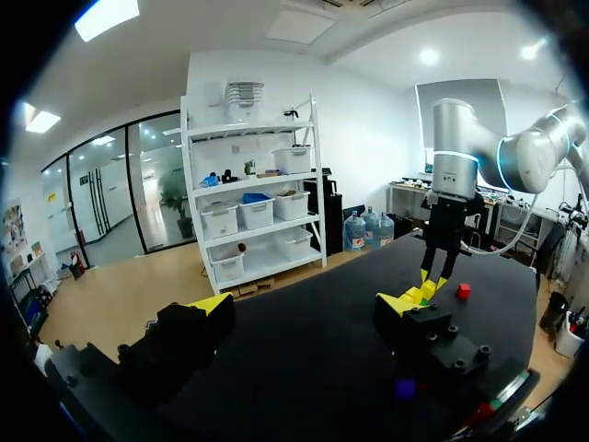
Seen from the camera, the surface at (298,61) lies at a depth of 176 centimeters.
The real-world distance between the surface at (149,155) and the surface at (167,143) is approximately 37 centimeters.
From the lens, the surface at (306,69) is about 183 centimeters away.
As far as I can tell, the surface at (328,202) is 207 centimeters from the camera.
Seen from the camera, the surface at (149,155) lies at a depth of 222 centimeters.
